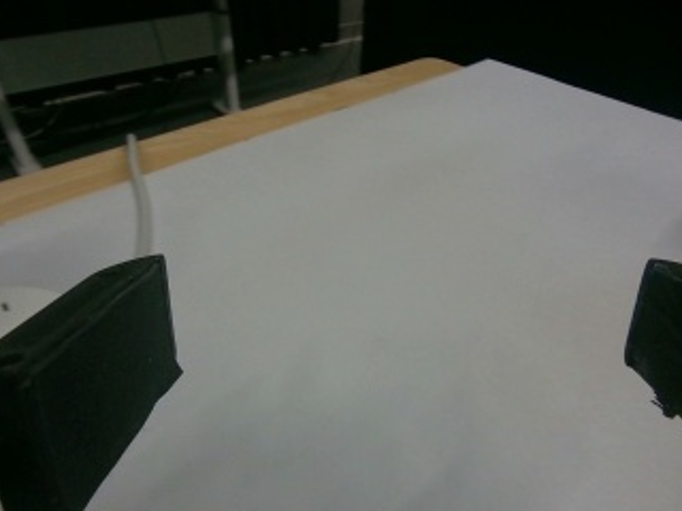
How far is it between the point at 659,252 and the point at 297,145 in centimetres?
30.2

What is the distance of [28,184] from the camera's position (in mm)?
390

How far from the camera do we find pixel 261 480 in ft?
0.65

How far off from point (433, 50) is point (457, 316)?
1.12 m

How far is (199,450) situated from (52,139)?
1.74 metres

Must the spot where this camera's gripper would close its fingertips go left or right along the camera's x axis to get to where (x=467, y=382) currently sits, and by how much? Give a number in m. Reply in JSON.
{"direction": "right", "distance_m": 0.053}

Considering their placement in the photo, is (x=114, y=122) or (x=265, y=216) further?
(x=114, y=122)

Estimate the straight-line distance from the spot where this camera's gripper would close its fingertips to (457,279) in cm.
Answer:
19.4

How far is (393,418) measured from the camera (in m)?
0.22

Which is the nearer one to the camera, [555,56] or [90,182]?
[90,182]

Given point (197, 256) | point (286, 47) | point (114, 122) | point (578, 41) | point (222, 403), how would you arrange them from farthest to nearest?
point (286, 47), point (114, 122), point (578, 41), point (197, 256), point (222, 403)

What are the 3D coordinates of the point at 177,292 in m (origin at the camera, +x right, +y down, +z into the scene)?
(-0.097, 0.022, 0.279)

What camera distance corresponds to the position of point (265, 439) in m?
0.21

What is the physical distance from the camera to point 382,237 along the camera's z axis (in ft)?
1.07

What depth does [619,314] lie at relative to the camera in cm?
27.7

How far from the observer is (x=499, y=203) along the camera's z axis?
0.36m

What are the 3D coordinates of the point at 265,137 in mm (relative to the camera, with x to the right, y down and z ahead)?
(-70, -109, 431)

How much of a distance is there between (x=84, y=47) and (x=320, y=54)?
49.57 inches

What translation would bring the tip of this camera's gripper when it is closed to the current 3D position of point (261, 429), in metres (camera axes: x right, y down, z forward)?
(-0.050, 0.073, 0.101)

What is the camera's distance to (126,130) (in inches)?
66.20

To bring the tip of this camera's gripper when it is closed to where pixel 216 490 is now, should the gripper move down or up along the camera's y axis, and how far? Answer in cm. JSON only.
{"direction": "down", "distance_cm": 9.0}

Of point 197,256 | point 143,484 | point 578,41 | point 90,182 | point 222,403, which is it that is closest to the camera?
point 143,484

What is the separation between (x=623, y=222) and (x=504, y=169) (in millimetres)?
106

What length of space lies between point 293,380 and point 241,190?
0.590 ft

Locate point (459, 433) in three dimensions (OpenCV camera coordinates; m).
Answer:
(0.056, 0.084, 0.216)

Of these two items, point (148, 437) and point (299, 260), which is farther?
point (299, 260)

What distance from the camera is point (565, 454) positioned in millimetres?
209
